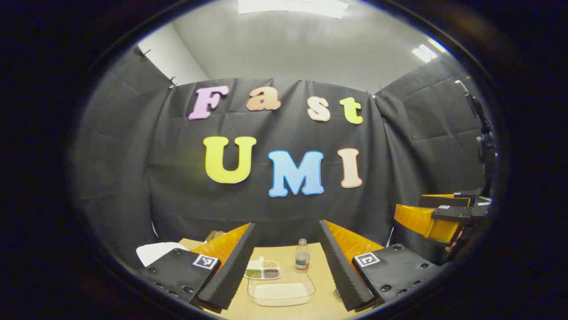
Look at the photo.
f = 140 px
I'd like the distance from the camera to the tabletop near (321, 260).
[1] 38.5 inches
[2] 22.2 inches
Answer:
2
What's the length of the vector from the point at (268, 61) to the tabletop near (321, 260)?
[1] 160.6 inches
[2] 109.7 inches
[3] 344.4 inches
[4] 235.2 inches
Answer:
2
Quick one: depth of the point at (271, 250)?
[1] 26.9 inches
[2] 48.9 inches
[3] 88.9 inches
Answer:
1
